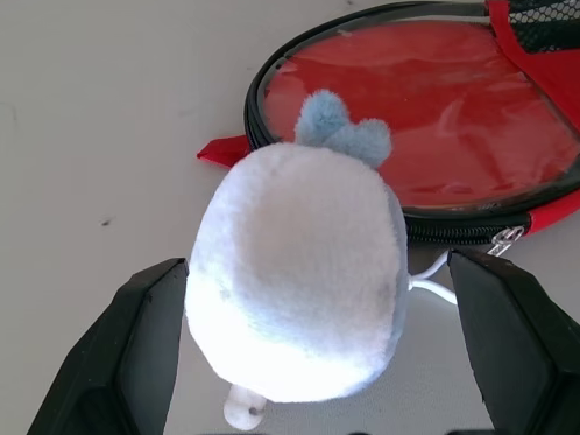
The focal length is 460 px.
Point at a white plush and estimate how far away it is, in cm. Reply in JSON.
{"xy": [296, 268], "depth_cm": 12.7}
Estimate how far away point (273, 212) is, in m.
0.133
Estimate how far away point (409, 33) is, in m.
0.292
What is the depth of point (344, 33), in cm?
29.4
